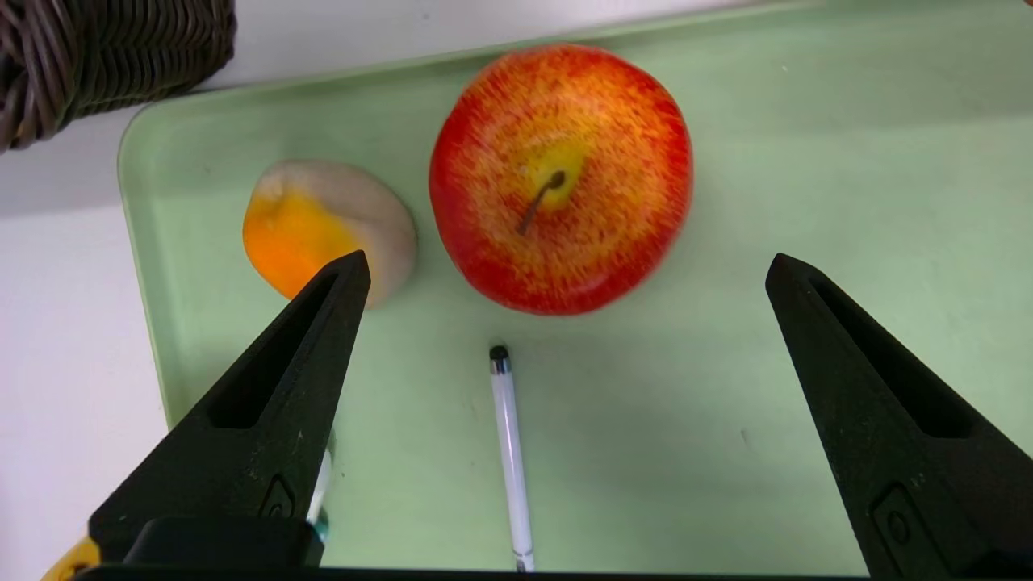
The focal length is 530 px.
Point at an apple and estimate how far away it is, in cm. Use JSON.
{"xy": [561, 160], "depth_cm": 13.4}
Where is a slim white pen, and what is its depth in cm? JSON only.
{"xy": [500, 356], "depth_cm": 21.1}
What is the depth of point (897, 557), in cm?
7.2
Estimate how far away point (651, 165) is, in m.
0.13
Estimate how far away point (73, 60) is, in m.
0.14
